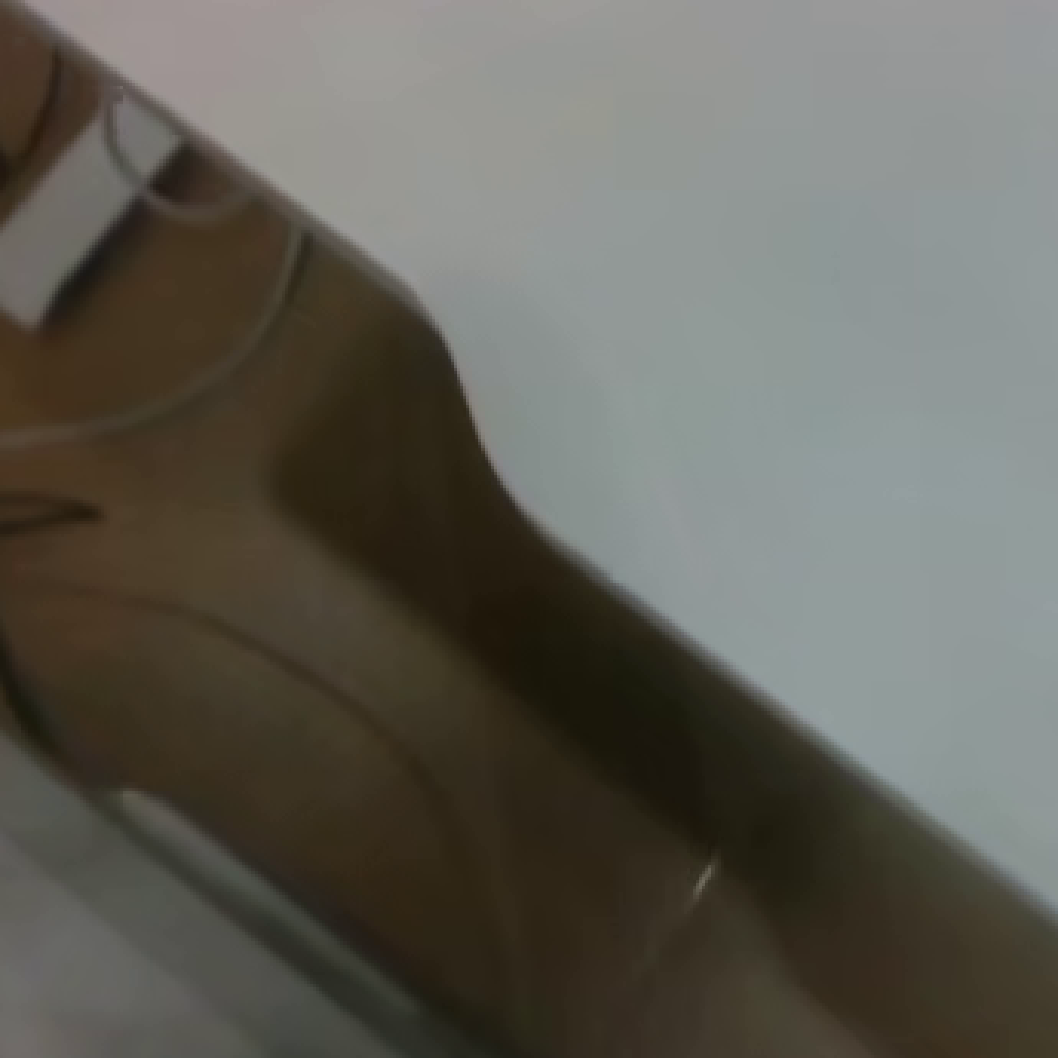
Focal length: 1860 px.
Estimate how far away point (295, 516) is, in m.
1.358
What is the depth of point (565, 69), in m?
0.417
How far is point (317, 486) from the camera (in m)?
1.360
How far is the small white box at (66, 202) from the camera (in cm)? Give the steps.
Real span ≈ 6.9 cm
Endpoints: (40, 181), (109, 237)
Span in pixels = sqrt((109 - 40)^2 + (237 - 181)^2) = 89 px
Depth = focal length * real span / span in pixels = 1860 * 6.9 / 89 = 144.2 cm
